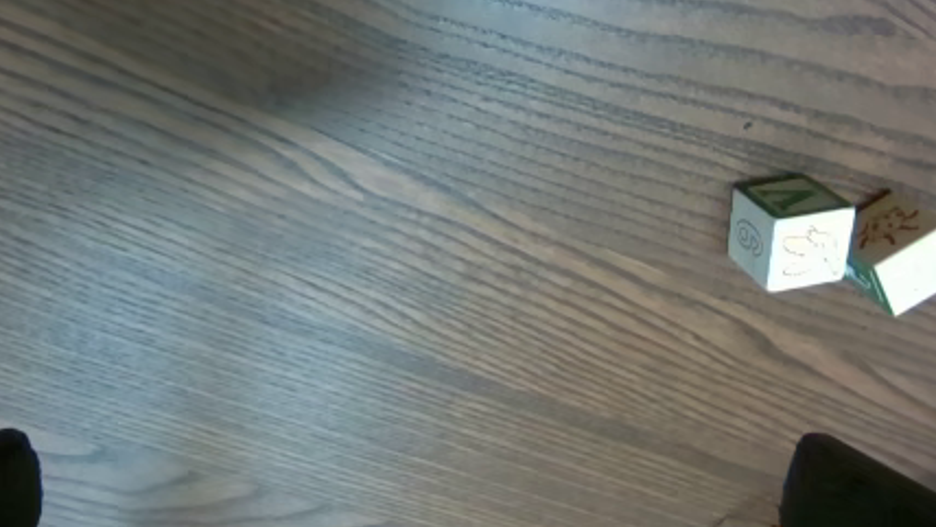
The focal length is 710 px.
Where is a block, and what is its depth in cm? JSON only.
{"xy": [794, 219], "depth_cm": 24.5}
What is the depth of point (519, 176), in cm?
25.9
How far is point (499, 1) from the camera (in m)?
0.23
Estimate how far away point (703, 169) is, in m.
0.27
